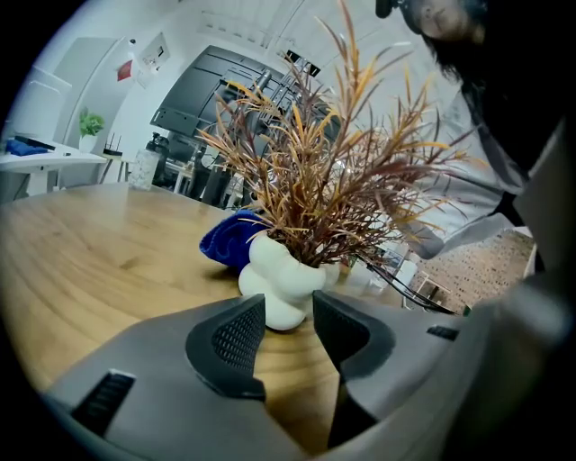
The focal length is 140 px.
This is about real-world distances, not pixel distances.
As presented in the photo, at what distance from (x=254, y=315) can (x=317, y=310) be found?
1.75 inches

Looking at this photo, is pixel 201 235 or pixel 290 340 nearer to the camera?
pixel 290 340

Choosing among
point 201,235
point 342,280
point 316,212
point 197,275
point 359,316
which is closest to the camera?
point 359,316

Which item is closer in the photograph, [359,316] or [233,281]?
[359,316]

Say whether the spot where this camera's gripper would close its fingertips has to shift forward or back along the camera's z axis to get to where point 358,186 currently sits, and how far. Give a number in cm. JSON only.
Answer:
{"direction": "back", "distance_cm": 2.7}

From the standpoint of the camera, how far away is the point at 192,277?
13.5 centimetres

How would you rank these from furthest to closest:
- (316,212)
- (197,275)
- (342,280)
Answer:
(342,280) → (197,275) → (316,212)

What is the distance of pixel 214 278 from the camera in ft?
0.503

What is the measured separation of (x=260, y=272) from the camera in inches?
4.50

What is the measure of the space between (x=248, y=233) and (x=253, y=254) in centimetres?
3.4

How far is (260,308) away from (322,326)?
1.79 inches

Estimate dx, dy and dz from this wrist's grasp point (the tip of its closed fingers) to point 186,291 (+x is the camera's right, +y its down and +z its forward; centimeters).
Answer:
(-11.3, 1.1, 0.4)

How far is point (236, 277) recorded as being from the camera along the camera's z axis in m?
0.174

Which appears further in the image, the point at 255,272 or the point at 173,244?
the point at 173,244

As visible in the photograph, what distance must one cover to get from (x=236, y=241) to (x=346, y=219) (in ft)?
0.379

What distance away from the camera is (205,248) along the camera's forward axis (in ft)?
0.457

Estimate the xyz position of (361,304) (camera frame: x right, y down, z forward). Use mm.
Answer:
(44, 46, 70)

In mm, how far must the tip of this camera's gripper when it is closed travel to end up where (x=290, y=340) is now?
57

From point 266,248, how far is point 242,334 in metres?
0.065

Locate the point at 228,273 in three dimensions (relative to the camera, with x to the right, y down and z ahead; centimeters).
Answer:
(-8.5, 6.1, 17.6)

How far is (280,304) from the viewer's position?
0.113 meters

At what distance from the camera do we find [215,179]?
1.907 feet

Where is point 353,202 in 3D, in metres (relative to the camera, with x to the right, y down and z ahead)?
(0.047, -0.020, 0.092)

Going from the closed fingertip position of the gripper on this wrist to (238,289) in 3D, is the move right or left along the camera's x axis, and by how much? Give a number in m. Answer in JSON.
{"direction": "left", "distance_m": 0.070}

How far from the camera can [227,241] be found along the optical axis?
0.144m

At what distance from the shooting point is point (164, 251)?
14.5 centimetres

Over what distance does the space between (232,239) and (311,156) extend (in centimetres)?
11.6
